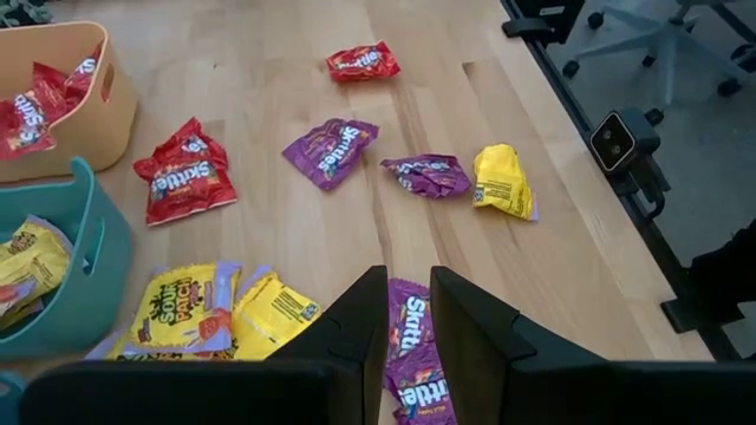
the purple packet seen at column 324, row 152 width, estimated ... 7.8cm
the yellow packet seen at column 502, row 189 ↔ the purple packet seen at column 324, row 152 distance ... 17.5cm
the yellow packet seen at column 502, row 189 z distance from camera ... 34.1cm
